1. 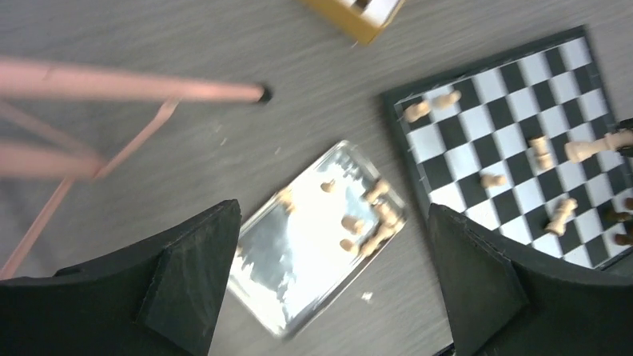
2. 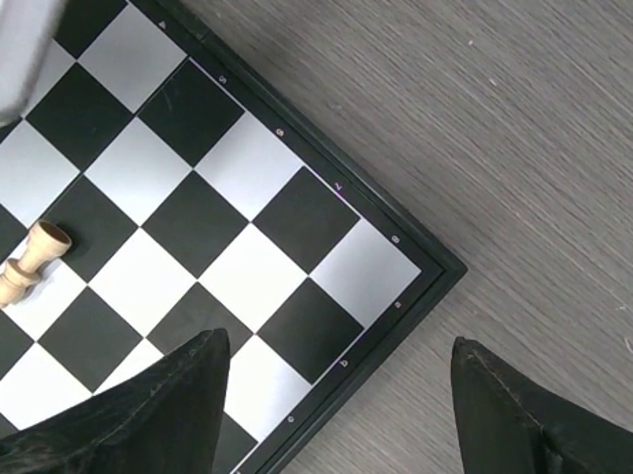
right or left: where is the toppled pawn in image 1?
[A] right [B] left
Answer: [A] right
